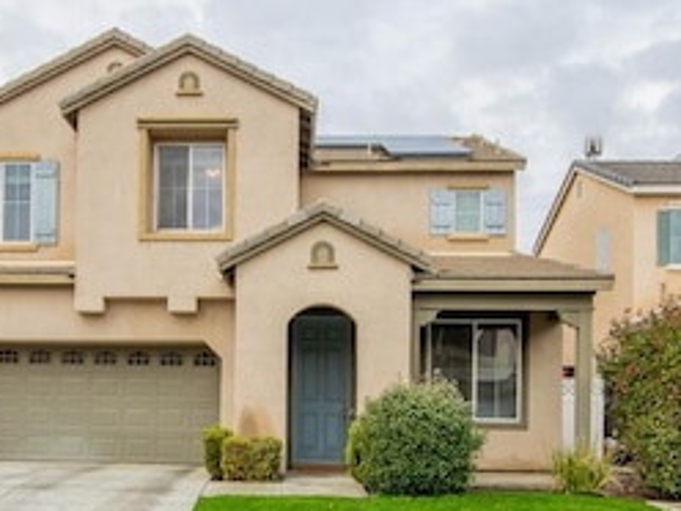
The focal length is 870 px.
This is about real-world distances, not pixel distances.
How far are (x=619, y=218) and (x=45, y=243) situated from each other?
1533 cm

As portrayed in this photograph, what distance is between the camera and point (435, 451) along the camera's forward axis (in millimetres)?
12011

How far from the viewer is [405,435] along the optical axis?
472 inches

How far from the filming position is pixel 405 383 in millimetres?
13260

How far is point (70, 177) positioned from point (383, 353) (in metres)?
7.37

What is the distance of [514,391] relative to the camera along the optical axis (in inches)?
660

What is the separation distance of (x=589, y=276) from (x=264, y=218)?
5712 millimetres

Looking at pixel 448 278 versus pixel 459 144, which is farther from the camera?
pixel 459 144

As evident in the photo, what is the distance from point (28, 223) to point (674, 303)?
11677 millimetres

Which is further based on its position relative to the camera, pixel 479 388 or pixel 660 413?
pixel 479 388

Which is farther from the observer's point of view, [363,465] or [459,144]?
[459,144]

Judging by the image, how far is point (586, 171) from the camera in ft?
88.1

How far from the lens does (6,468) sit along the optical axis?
14.2 m

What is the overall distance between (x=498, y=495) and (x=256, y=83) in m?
8.53

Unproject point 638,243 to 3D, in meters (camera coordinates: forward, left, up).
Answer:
(23.44, -7.62, 0.19)

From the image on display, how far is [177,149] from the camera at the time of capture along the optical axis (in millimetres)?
16416

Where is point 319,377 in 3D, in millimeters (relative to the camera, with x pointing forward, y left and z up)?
(15956, 404, -2295)

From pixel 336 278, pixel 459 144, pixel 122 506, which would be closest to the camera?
pixel 122 506

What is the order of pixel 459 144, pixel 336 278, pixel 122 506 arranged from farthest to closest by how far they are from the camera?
pixel 459 144
pixel 336 278
pixel 122 506

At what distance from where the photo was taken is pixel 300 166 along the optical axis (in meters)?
17.5

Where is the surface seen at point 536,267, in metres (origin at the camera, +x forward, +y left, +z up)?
(16.05, -3.48, -0.29)

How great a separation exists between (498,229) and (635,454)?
601cm

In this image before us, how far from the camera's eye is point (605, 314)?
80.7 ft
